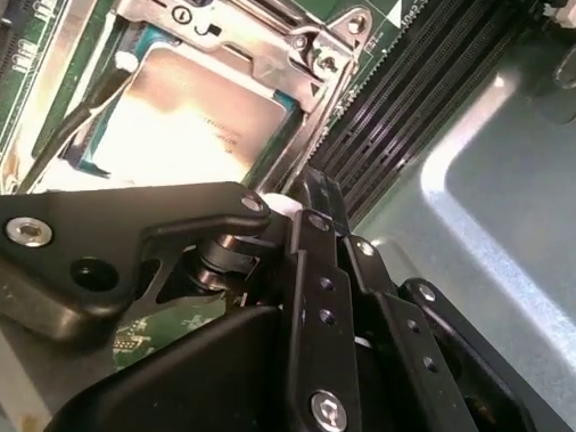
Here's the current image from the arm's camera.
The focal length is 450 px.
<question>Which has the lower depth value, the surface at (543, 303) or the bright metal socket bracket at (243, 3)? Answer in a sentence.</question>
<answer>Of the surface at (543, 303) and the bright metal socket bracket at (243, 3), the one in front from the camera's view is the bright metal socket bracket at (243, 3).</answer>
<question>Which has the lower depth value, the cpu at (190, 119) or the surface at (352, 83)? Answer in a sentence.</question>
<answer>Of the cpu at (190, 119) and the surface at (352, 83), the one in front from the camera's view is the cpu at (190, 119).</answer>
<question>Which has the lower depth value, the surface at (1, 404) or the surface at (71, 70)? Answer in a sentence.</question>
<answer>Of the surface at (1, 404) and the surface at (71, 70), the one in front from the camera's view is the surface at (1, 404).</answer>
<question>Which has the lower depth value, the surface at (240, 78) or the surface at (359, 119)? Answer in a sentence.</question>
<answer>Of the surface at (240, 78) and the surface at (359, 119), the one in front from the camera's view is the surface at (240, 78).</answer>
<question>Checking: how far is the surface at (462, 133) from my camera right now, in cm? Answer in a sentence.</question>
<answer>The distance between the lens and the surface at (462, 133) is 17.1 cm.</answer>
